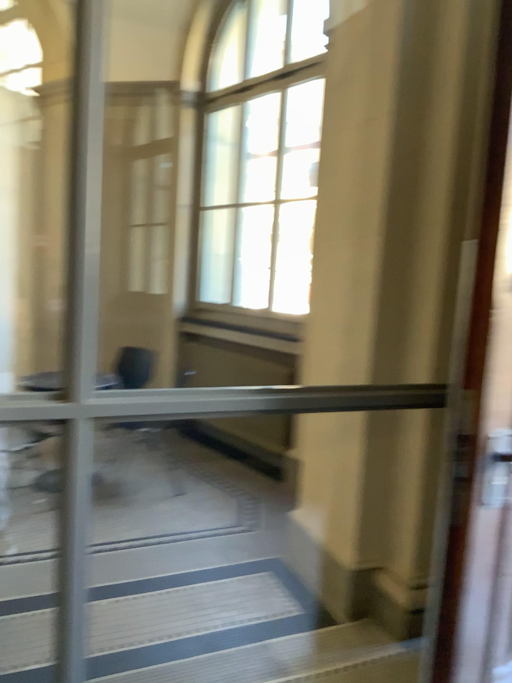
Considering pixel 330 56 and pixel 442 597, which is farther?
pixel 330 56

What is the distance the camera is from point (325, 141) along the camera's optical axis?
9.31 ft

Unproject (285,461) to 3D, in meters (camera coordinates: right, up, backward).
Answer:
(0.22, -0.94, -4.41)

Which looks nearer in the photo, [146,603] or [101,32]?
[101,32]

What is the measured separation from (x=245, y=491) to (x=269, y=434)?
90 cm

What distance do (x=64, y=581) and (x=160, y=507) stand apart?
6.99ft

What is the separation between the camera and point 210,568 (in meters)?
2.93

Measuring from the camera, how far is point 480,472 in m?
1.55

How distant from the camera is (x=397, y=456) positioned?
2561 mm

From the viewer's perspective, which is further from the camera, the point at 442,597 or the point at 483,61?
the point at 483,61

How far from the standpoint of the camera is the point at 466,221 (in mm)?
2383

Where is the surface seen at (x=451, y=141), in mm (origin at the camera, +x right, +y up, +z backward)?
(807, 825, -2395)

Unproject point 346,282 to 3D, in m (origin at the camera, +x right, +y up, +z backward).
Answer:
(0.42, 0.27, -2.70)

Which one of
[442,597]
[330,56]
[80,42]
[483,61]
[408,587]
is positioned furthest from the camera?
[330,56]

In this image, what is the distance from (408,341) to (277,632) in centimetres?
137

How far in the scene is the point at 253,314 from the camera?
4.73 meters

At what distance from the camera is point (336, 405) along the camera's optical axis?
1.76 m

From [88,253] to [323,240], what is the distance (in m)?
1.69

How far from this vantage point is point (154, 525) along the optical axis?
334 cm

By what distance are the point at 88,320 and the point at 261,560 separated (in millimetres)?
2069

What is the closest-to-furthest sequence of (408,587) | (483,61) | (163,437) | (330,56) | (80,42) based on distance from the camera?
(80,42) → (483,61) → (408,587) → (330,56) → (163,437)

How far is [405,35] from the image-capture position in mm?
2355

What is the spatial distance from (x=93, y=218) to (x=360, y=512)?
1.85 m
